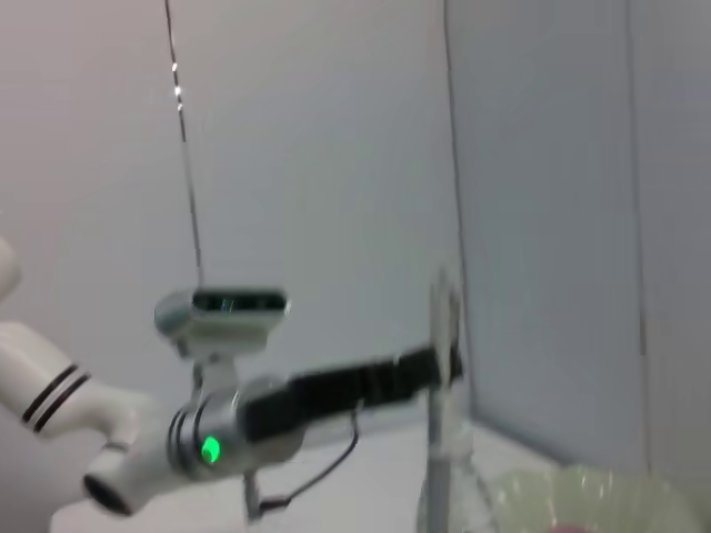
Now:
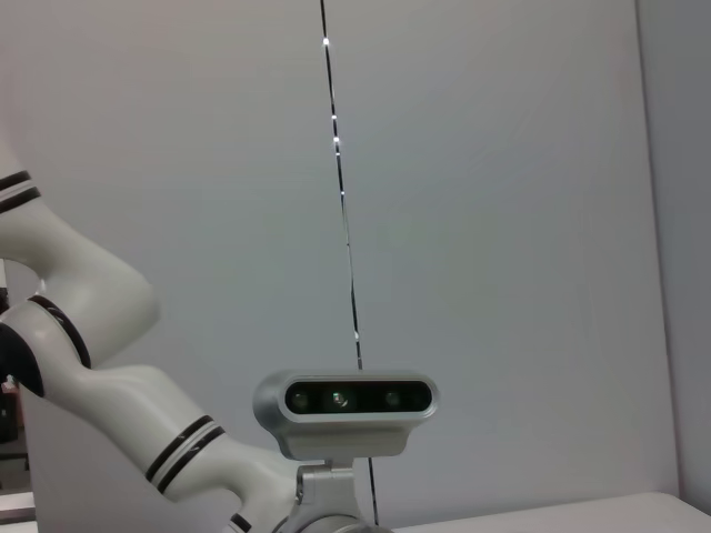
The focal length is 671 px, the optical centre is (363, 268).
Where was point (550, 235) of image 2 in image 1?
[371, 202]
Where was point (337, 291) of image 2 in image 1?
[183, 253]
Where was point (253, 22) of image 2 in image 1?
out of view
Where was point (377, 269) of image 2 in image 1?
[220, 232]
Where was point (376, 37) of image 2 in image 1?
[214, 17]
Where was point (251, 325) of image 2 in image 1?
[99, 286]
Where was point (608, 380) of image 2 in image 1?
[418, 323]
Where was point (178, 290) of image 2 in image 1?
[22, 253]
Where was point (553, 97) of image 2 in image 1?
[373, 82]
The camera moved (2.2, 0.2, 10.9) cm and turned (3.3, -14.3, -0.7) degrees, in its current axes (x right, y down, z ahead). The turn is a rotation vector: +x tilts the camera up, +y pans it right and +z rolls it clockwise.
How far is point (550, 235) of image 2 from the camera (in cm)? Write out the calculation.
Same point in image 1: (371, 202)
Lens distortion: small
With the camera's turn undone = (371, 202) rotated by (-3.3, 14.3, 0.7) degrees = (543, 241)
Shift in x = 543 - 550 = -7 px, too small to triangulate
Depth: about 87.0 cm
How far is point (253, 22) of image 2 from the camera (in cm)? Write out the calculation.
Same point in image 1: out of view, so can't triangulate
Depth: about 81.5 cm
